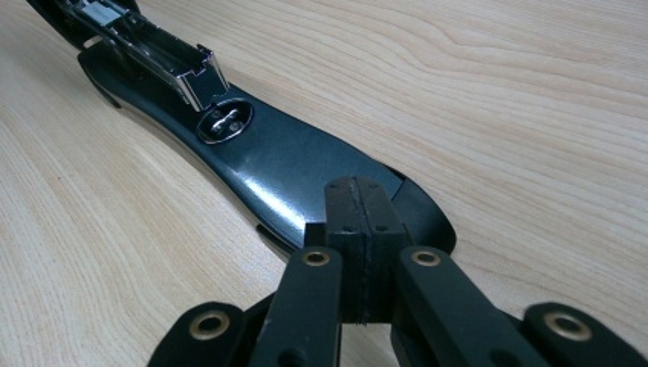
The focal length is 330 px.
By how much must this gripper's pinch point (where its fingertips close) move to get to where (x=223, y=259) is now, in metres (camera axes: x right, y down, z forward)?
(-0.048, 0.024, 0.019)

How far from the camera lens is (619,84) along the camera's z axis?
15.0cm

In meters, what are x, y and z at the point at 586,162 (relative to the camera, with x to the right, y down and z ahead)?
(0.104, -0.008, 0.131)

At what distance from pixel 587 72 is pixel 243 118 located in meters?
0.164

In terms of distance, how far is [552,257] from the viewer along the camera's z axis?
0.113 metres

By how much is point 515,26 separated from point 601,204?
11.4 cm

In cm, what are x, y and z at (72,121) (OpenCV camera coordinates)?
(-15.0, -3.7, 19.7)

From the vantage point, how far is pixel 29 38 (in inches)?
10.47

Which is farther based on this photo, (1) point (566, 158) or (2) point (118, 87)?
(2) point (118, 87)

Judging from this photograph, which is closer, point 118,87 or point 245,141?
point 245,141

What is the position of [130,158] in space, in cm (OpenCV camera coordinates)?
(-10.0, -1.3, 17.1)

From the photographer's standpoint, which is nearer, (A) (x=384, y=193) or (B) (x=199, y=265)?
(A) (x=384, y=193)

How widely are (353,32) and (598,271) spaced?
0.558ft

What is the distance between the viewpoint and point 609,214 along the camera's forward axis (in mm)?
118

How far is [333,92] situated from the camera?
176 millimetres

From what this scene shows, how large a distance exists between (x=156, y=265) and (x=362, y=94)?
0.125 metres

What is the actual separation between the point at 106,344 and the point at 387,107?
0.500ft

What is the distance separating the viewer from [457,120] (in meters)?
0.153

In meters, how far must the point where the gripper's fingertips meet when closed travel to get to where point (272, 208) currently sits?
0.032

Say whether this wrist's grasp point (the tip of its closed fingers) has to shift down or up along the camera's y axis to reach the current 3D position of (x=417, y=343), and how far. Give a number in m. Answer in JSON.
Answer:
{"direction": "down", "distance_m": 0.024}

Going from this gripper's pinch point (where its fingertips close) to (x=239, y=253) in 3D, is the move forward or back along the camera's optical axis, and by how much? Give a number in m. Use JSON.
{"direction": "forward", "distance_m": 0.019}

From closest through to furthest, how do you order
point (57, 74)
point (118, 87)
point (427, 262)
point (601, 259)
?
1. point (427, 262)
2. point (601, 259)
3. point (118, 87)
4. point (57, 74)

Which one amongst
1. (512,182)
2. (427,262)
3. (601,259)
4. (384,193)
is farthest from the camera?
(512,182)

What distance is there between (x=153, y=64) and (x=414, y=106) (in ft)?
0.392

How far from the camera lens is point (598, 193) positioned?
12.3 centimetres

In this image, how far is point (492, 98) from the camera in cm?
15.7

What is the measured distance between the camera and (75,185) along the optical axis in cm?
16.6
